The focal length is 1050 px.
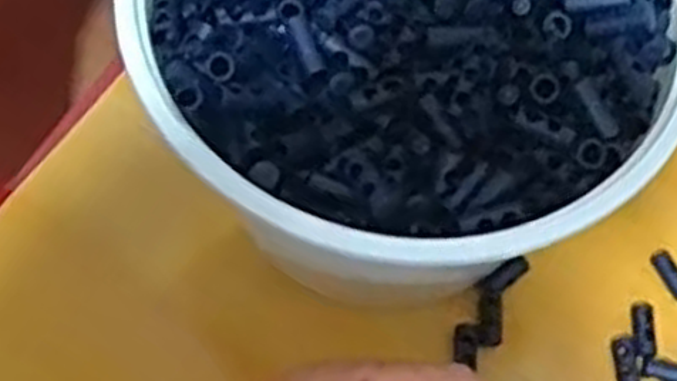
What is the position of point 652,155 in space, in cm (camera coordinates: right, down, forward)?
(8.6, -1.0, 28.4)

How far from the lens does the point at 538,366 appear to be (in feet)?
1.22

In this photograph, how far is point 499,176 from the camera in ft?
0.94

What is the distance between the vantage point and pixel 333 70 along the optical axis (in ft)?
0.98

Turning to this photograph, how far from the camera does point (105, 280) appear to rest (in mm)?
377

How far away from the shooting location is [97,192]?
1.258ft

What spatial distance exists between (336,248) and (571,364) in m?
0.14

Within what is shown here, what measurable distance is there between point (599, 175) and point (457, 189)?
3.9 cm

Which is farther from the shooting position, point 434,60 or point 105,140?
point 105,140

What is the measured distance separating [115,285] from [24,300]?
0.103ft

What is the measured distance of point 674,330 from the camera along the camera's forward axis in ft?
1.24

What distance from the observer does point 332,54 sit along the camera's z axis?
301mm

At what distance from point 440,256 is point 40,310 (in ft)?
0.54

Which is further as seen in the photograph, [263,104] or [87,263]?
[87,263]

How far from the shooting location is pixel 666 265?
388 mm

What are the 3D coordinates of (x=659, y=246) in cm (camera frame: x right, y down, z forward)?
(12.0, 2.1, 39.1)

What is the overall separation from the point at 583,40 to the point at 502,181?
0.160 feet

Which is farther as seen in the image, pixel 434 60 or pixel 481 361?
pixel 481 361

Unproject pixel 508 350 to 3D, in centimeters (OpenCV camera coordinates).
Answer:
(6.1, 5.7, 37.4)

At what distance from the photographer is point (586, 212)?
0.916 ft

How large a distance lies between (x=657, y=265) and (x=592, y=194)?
0.399 ft
